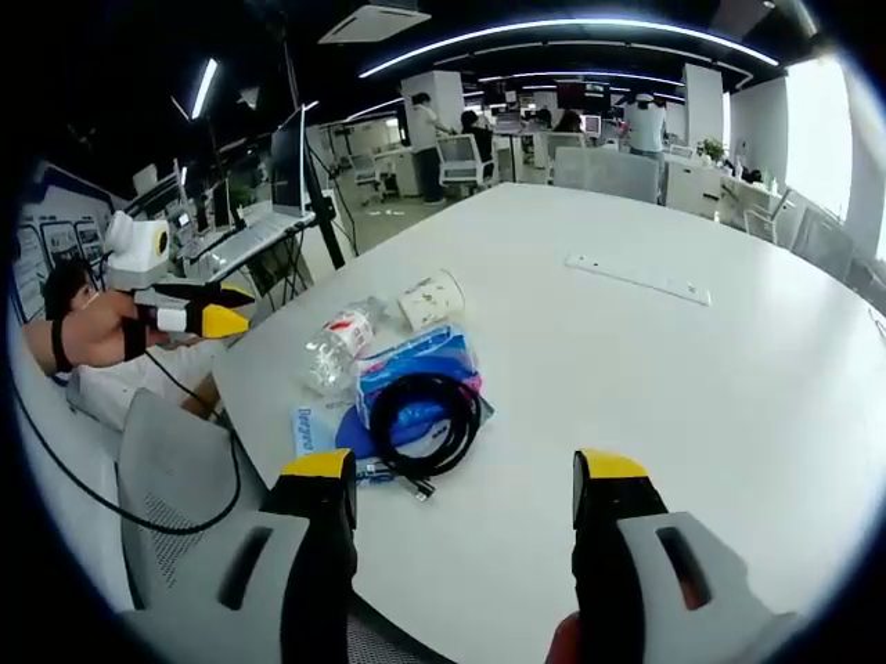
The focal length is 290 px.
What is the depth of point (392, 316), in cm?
46.0
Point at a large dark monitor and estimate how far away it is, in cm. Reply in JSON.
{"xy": [287, 141], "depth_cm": 50.0}
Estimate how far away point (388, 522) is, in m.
0.213
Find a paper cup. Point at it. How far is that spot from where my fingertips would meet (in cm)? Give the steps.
Where the fingertips would meet: pixel (481, 442), depth ≈ 12.8 cm
Paper cup: pixel (435, 298), depth ≈ 39.2 cm
Forward = object depth - fingertip depth = 39.2 - 12.8 = 26.4 cm
Right of the fingertips ≈ -4.0 cm
Down from the fingertips ≈ -9.0 cm
Distance = √(forward² + right² + down²) = √(26.4² + (-4.0)² + (-9.0)²) = 28.2 cm
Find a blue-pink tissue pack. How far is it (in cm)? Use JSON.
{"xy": [438, 352], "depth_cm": 31.9}
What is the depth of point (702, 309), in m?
0.364
